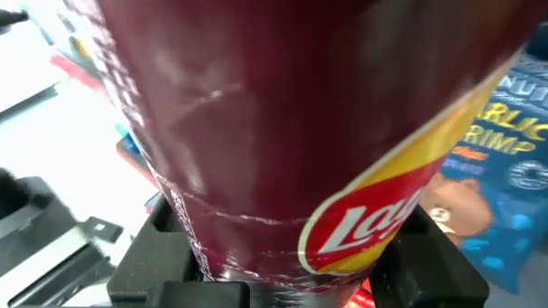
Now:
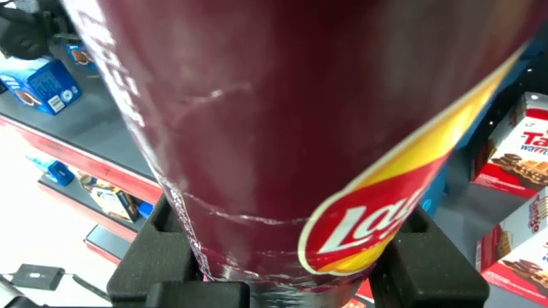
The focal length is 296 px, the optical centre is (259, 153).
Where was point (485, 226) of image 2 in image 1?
out of view
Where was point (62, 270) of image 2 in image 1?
[122, 229]
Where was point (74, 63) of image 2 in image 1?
hidden
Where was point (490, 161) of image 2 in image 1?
out of view
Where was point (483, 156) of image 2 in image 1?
out of view
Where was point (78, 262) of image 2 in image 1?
[135, 224]
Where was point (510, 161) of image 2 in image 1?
out of view
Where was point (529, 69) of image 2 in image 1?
out of view
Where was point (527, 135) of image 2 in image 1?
out of view
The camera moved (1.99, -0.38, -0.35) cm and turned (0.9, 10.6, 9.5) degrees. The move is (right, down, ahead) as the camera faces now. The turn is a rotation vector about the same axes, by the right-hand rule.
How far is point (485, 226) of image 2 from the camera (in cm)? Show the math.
Same point in image 1: out of view, so can't triangulate
Estimated depth ≈ 41.0 cm
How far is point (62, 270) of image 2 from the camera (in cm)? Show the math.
Same point in image 1: (122, 229)
Lens distortion: small
Without the rotation = (122, 229) rotated by (-0.9, -10.6, -9.5) degrees = (65, 272)
Disparity in x = 65 − 62 = 3 px, too small to triangulate
Estimated depth ≈ 142.4 cm
